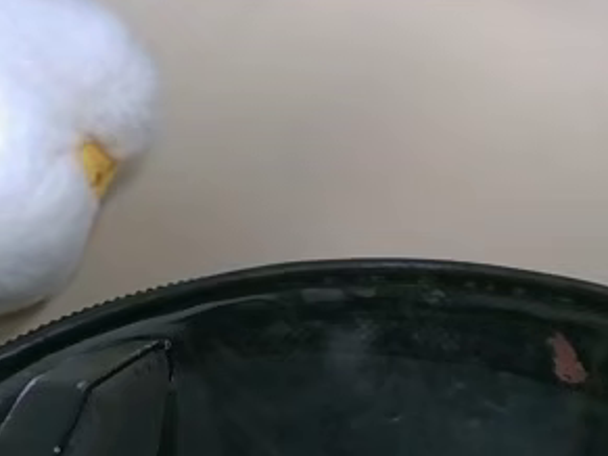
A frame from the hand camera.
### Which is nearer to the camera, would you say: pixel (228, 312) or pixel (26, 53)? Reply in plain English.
That's pixel (228, 312).

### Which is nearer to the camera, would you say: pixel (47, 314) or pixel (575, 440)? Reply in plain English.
That's pixel (575, 440).

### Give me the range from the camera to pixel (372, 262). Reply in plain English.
About 12.4 cm from the camera.

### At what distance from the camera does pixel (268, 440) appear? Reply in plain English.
11.2 cm or so.

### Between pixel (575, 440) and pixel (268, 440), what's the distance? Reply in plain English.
Just about 4.2 cm.

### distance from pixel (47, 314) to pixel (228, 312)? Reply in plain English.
3.8 cm

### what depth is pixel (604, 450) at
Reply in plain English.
10.6 cm, roughly.

